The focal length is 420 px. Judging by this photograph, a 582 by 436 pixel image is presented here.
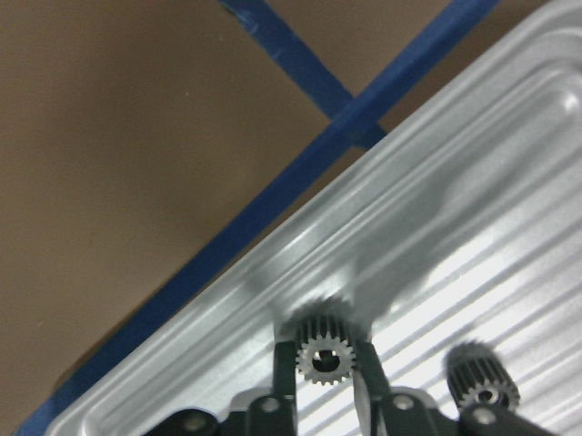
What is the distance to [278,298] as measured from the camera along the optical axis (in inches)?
5.88

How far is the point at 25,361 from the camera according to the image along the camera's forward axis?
168 millimetres

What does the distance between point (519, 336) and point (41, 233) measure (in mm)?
174

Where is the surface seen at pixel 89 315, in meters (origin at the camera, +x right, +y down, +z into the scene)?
(-0.078, 0.038, 0.159)

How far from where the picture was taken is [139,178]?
0.466 ft

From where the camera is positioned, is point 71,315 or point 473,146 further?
point 71,315

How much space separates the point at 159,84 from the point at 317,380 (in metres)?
0.112

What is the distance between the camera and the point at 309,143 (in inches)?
5.30

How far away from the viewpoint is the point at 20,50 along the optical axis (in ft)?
0.433

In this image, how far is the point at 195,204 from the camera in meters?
0.143

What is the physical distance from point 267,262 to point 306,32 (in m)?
0.075

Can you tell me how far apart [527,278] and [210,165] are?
0.370 ft

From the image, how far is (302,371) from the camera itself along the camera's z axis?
0.483 ft

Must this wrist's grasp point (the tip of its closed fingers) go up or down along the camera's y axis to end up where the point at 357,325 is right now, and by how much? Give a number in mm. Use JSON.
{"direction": "up", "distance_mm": 20}

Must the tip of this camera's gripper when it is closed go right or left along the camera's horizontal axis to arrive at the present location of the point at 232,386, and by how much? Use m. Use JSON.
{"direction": "left", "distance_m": 0.036}

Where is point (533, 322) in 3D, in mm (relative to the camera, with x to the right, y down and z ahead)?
(82, 38, 146)

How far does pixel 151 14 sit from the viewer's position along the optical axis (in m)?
0.127

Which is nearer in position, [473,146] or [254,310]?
[473,146]

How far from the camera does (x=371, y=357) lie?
0.143 metres

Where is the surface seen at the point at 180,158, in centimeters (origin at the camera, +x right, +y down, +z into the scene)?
(-3.8, -1.9, 13.9)

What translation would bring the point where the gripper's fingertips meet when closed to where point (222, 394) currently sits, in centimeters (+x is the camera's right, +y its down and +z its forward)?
(-4.0, 1.0, 0.4)

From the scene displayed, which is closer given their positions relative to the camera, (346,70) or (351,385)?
(346,70)

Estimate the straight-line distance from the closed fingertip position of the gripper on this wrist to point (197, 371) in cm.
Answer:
4.9

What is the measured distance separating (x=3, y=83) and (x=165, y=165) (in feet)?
0.191

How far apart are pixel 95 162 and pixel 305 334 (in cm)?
9.3
